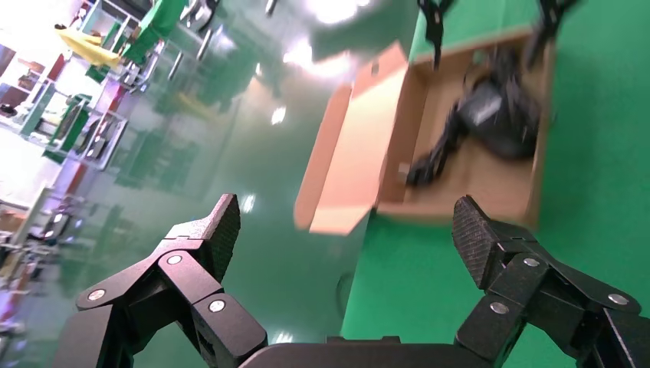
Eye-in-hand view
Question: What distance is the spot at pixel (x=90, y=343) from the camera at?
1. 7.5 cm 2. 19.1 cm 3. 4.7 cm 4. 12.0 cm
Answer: 1

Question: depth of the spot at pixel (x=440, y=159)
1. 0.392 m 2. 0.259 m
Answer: 1

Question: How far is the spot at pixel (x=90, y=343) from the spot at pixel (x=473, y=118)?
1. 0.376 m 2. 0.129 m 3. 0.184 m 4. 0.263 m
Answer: 1

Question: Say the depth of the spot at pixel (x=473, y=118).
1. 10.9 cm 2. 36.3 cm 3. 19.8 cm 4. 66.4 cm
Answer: 2

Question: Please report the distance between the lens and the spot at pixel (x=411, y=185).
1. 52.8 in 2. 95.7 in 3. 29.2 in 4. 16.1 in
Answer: 4

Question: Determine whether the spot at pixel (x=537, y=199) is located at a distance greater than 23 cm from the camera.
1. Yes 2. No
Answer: 1

